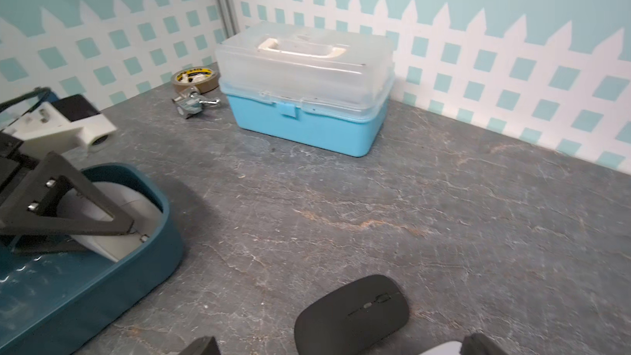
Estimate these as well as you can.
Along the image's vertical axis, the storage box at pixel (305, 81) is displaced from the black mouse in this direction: up.
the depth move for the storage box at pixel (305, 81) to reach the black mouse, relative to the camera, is closer
